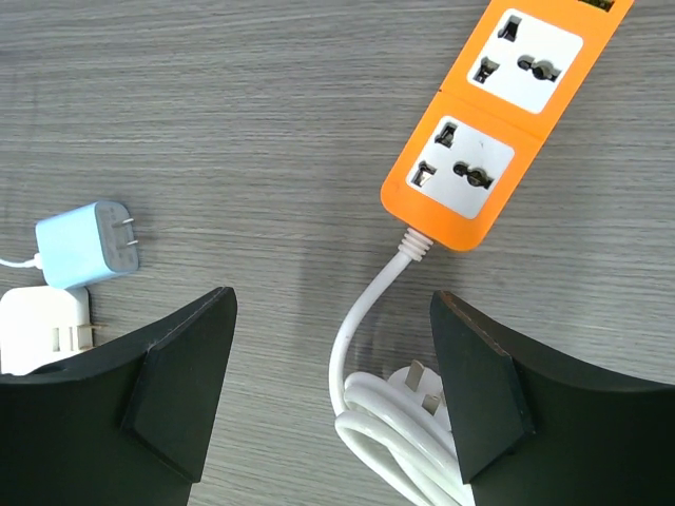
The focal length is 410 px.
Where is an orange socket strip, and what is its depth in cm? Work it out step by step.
Pixel: (531, 52)
Edge pixels: (452, 69), (550, 131)
Apparent span = √((550 − 452)² + (131 − 69)²) = 116 px
True span ≈ 4.8 cm
Distance = focal length × true span ÷ apparent span = 410 × 4.8 ÷ 116 = 17.0 cm
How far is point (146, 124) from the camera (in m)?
0.25
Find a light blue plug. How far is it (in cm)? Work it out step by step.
Pixel: (85, 242)
Edge pixels: (77, 209), (97, 281)
Apparent span = √((97 − 77)² + (281 − 209)²) = 75 px
True span ≈ 4.1 cm
Distance = focal length × true span ÷ apparent span = 410 × 4.1 ÷ 75 = 22.4 cm
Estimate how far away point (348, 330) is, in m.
0.20
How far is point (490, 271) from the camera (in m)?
0.20
